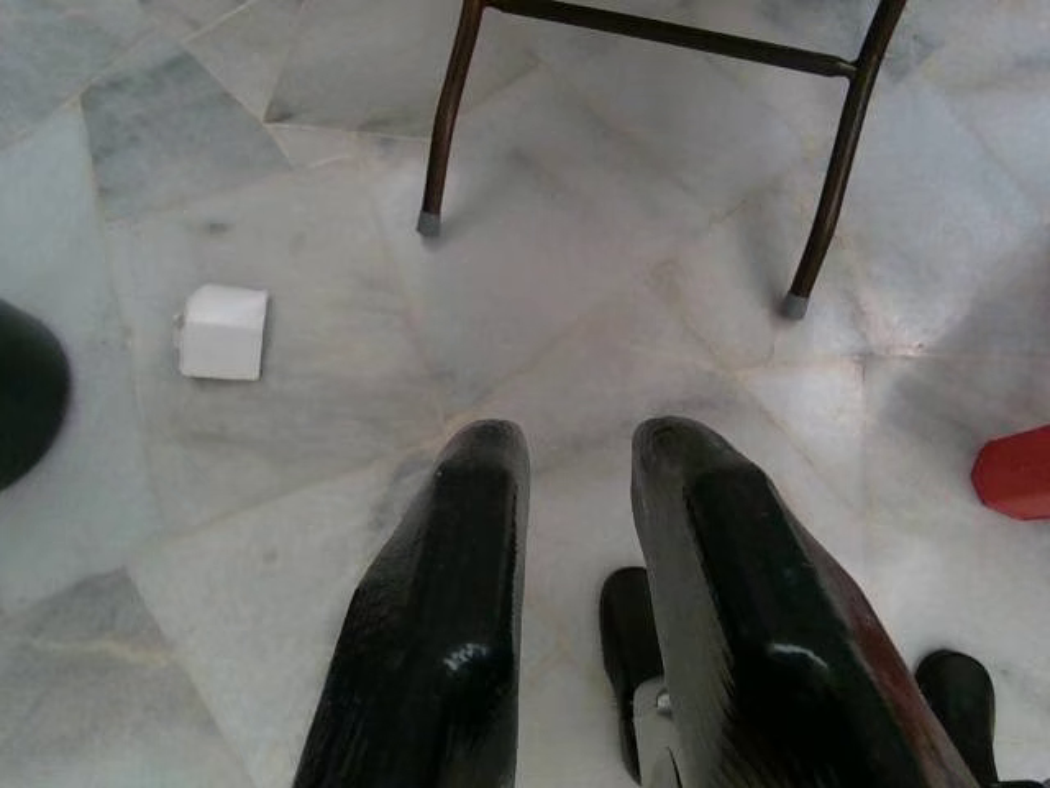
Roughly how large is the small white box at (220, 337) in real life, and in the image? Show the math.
Actual span ≈ 10.7 cm
Endpoints: (216, 378), (226, 285)
Span in the image = √((226 - 216)² + (378 - 285)²) = 94 px
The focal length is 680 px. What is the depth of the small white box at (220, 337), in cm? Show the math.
Distance = focal length × actual span / span in the image = 680 × 10.7 / 94 = 77.4 cm
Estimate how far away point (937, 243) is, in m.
0.736
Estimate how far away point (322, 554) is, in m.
0.690
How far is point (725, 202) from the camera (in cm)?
75.8
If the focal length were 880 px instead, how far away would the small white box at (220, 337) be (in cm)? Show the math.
Distance = focal length × actual span / span in the image = 880 × 10.7 / 94 = 100.2 cm
